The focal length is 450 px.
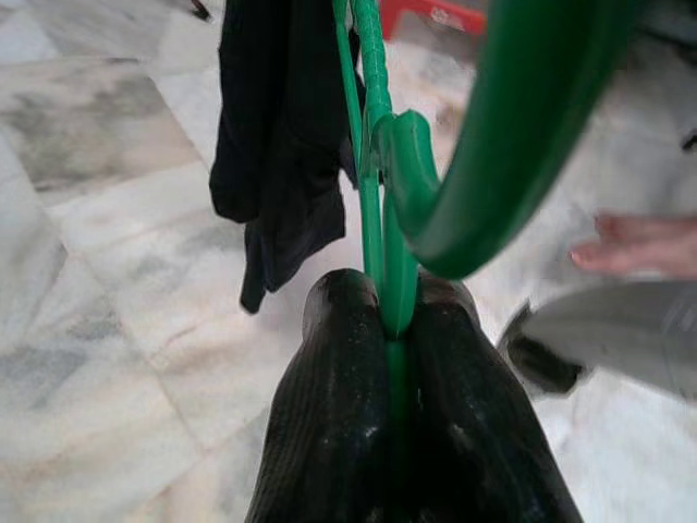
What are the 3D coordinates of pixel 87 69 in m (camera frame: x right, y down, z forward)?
(-0.581, -0.405, 0.926)

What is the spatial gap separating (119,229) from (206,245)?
0.554ft

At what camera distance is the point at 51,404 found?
728 mm

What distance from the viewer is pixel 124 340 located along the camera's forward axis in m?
0.770

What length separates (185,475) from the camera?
723 mm

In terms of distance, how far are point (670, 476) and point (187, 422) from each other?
86.2 centimetres

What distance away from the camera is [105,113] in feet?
2.953

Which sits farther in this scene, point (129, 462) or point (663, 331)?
point (129, 462)

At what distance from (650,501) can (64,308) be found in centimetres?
109.6

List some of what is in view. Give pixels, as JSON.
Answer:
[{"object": "hook", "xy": [435, 174]}]

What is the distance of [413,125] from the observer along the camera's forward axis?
0.245ft

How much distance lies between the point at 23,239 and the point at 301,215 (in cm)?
67.3

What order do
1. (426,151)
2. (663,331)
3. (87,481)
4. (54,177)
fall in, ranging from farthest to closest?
(54,177), (87,481), (663,331), (426,151)

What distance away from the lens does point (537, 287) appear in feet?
2.939

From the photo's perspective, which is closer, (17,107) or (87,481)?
(87,481)

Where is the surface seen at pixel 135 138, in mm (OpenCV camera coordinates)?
(-459, -246, 890)

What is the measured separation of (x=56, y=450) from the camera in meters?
0.710

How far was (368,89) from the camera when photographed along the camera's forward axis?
103 millimetres
